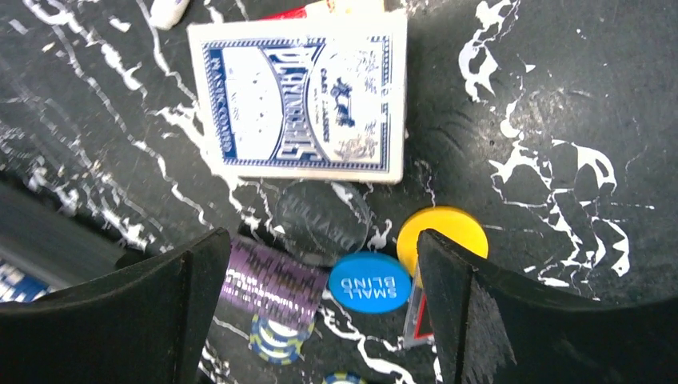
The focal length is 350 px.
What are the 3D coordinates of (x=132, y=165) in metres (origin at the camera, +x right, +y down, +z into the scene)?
(-0.135, -0.020, 0.224)

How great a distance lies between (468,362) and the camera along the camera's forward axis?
95mm

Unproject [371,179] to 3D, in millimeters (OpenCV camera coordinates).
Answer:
(14, -7, 151)

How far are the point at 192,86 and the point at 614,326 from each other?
20.6 cm

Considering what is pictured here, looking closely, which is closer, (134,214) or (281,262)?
(281,262)

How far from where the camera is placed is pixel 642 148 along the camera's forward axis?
16.0cm

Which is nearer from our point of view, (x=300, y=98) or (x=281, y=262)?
(x=300, y=98)

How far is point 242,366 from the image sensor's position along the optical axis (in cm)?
28.1

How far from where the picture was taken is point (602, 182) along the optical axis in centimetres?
16.9

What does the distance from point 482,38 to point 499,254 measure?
115 mm

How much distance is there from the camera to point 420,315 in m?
0.207

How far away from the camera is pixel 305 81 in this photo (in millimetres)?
139

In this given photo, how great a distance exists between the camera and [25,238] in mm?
214

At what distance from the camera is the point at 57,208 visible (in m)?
0.254

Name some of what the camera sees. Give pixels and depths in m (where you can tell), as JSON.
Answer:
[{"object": "yellow button", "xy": [443, 232]}, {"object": "clear dealer button", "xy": [320, 220]}, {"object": "blue card deck", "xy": [304, 96], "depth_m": 0.142}]

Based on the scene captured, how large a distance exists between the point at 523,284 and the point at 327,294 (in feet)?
0.536

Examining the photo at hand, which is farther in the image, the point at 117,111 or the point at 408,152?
the point at 117,111

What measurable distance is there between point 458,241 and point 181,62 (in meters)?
0.182
